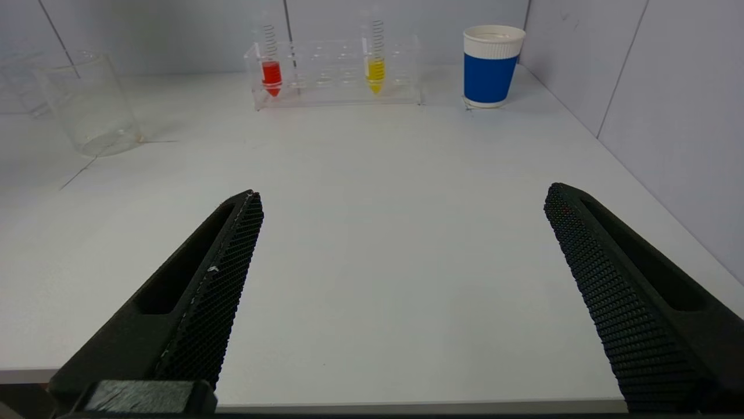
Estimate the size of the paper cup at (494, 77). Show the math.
Real size ≈ 11.0 cm
Opposite edges: (494, 25), (494, 107)
Size in pixels = 107 - 25 = 82 px
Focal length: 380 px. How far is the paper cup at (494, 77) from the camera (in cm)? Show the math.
Depth = focal length * real size / size in pixels = 380 * 11.0 / 82 = 51.0 cm
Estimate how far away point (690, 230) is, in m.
0.312
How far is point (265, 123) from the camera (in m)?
0.503
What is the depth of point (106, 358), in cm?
6.6
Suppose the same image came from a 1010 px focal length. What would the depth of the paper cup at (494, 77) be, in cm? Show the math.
Depth = focal length * real size / size in pixels = 1010 * 11.0 / 82 = 135.5 cm
